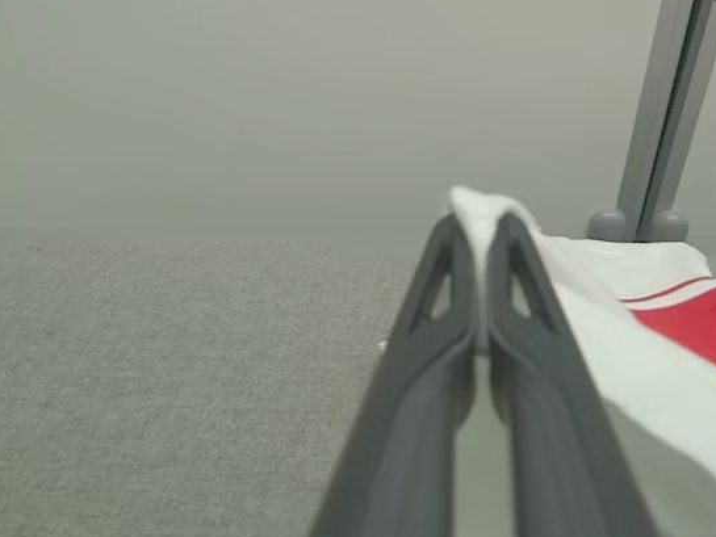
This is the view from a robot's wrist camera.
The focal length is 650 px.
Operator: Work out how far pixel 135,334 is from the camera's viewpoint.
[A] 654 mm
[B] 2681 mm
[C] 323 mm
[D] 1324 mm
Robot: C
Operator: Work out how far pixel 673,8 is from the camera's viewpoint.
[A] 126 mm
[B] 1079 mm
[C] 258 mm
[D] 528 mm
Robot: D
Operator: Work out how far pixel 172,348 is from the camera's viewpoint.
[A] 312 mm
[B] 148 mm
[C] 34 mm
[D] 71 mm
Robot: A
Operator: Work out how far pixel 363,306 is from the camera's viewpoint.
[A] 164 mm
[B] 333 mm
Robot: B
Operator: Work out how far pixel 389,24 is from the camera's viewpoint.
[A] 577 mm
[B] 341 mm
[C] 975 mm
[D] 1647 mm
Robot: A
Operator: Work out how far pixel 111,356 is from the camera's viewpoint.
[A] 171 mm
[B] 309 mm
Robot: B
